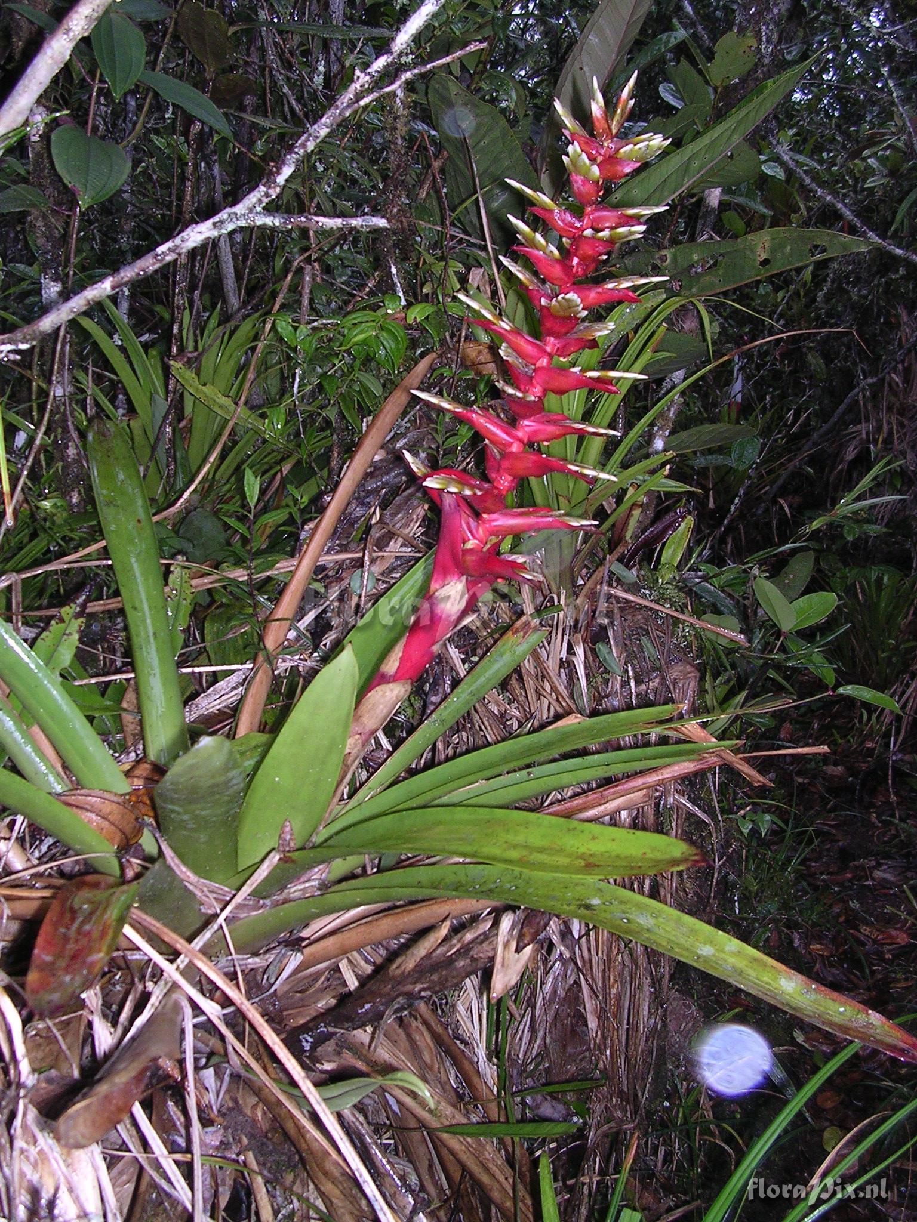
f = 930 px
From the camera, how far is the broad green leaf @ 520,842 (m)?
0.852

Need depth of the bare branch @ 317,221 from the camera. [m]
0.954

What's the z-distance of the red bract from the camera (m)?
0.889

What is the distance between the camera and the curved dry leaf @ 126,1079 (m)?
0.774

For this image, determine the depth of the spot at pixel 92,758. [m]
0.910

Tell me the distance from the viewpoint to the spot at pixel 578,664. [m]
1.314

1.4 m — is the spot at pixel 72,1037 closer than that to the camera? Yes or no?
Yes.

Say the depth of the spot at pixel 215,860. [m]
0.880

